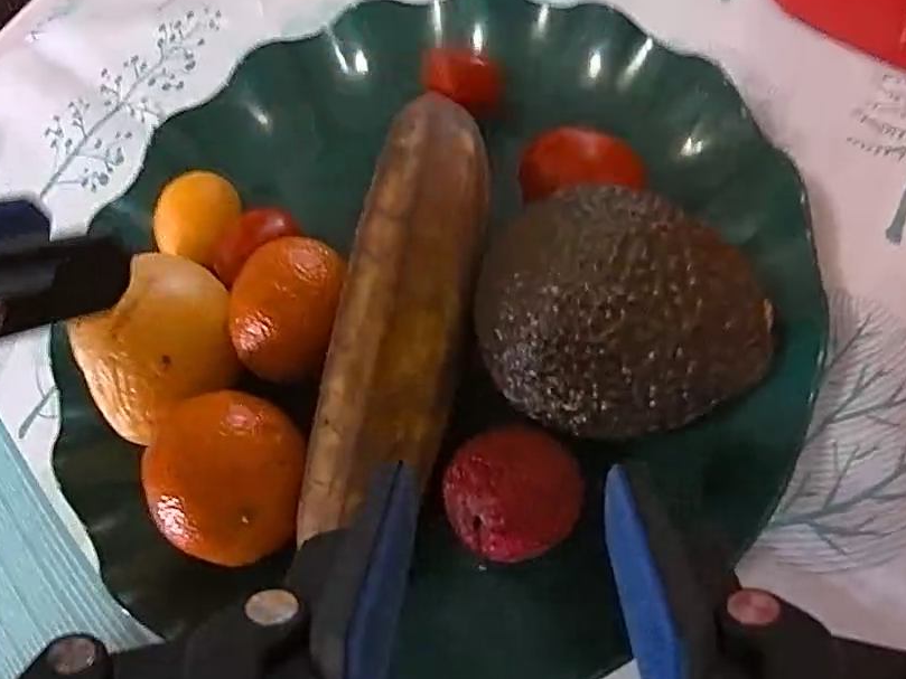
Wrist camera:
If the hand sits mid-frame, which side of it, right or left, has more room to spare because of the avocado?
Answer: left
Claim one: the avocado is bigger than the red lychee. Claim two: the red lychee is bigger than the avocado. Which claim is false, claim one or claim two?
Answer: claim two
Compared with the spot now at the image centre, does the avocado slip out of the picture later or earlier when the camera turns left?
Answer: earlier
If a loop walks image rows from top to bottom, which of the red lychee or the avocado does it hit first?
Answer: the avocado
